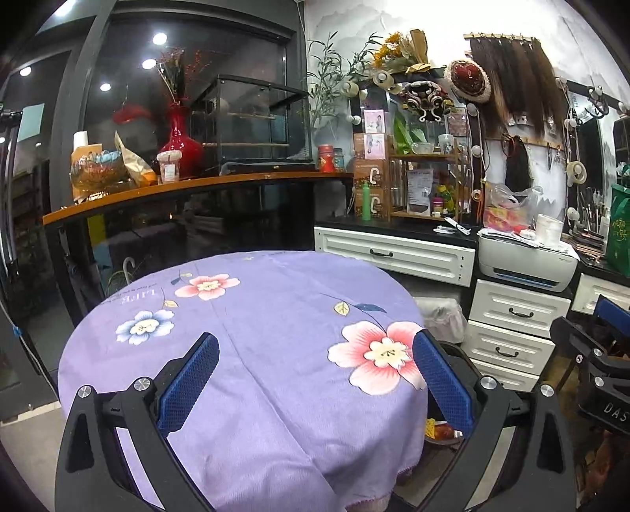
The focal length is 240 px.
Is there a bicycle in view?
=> No, there is no bicycle in view.
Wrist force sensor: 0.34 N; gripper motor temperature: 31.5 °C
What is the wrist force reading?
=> 0.34 N
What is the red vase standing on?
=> The red vase is on the curved wood-topped counter.
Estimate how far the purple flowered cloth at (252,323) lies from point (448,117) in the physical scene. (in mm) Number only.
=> 1265
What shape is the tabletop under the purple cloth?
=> Round.
